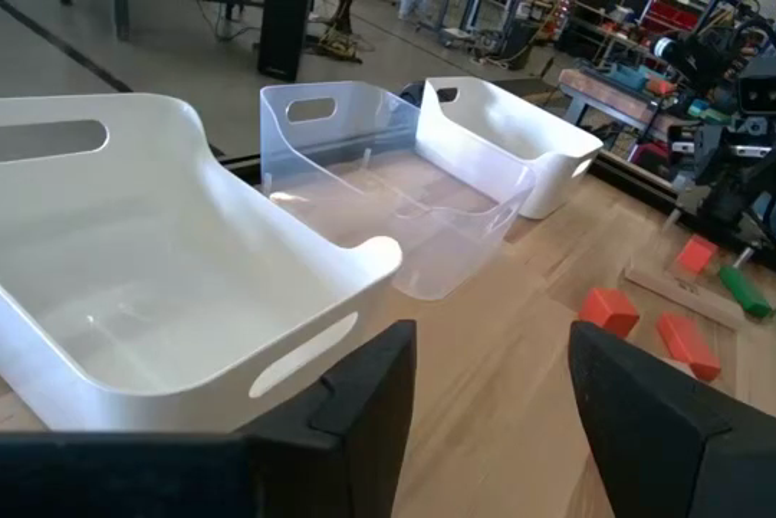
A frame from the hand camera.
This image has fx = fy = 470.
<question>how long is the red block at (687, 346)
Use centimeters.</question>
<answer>Around 6.0 centimeters.</answer>
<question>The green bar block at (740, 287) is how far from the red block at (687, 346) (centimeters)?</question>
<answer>Around 20.7 centimeters.</answer>
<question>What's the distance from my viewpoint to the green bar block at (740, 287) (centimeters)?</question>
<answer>Around 51.7 centimeters.</answer>
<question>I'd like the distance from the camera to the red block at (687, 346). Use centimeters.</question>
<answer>Around 36.5 centimeters.</answer>
